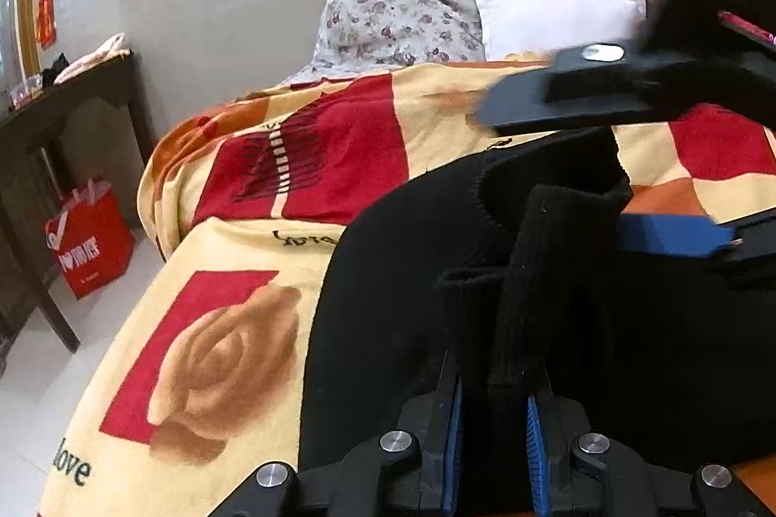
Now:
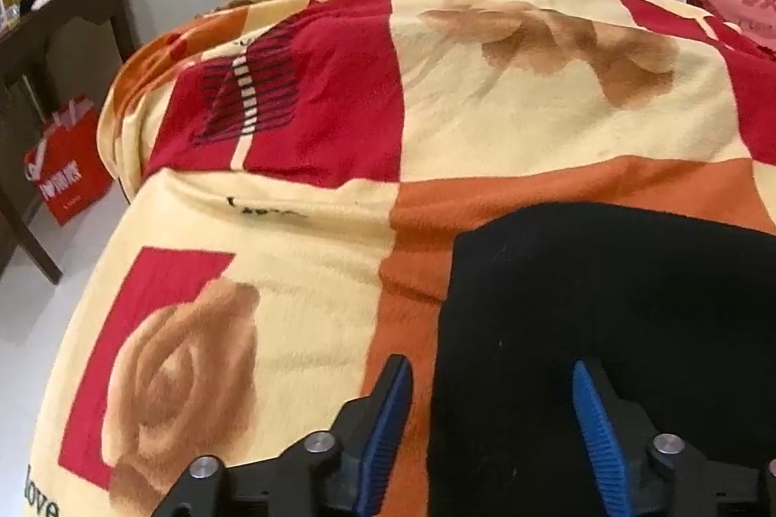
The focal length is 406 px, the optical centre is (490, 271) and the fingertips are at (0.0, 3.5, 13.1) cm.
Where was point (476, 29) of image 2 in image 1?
[462, 104]
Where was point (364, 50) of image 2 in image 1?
[375, 125]
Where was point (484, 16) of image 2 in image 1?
[467, 94]
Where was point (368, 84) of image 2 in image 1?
[380, 151]
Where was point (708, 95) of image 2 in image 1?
[646, 134]
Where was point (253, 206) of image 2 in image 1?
[295, 235]
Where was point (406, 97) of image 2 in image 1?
[409, 159]
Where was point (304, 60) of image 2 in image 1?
[328, 134]
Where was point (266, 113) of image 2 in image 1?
[298, 176]
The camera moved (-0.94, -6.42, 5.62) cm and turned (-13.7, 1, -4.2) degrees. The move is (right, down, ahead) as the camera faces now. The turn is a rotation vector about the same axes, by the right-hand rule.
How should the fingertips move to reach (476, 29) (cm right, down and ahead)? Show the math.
In image 1: (462, 104)
Lens distortion: too large to triangulate
Estimated depth ≈ 24.6 cm
Right of the camera ≈ -1.0 cm
Down from the camera ≈ -16.7 cm
Offset = (right, down, depth) - fingertips = (-1.0, -16.7, 24.6) - (0.0, 3.5, 13.1) = (-1.0, -20.2, 11.5) cm
Would closing now pinch that exact spot? no
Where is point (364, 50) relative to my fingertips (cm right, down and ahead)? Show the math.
In image 1: (375, 125)
Lens distortion: too large to triangulate
Estimated depth ≈ 24.8 cm
Right of the camera ≈ -9.0 cm
Down from the camera ≈ -15.7 cm
Offset = (right, down, depth) - fingertips = (-9.0, -15.7, 24.8) - (0.0, 3.5, 13.1) = (-9.0, -19.2, 11.7) cm
Would closing now pinch that exact spot? no
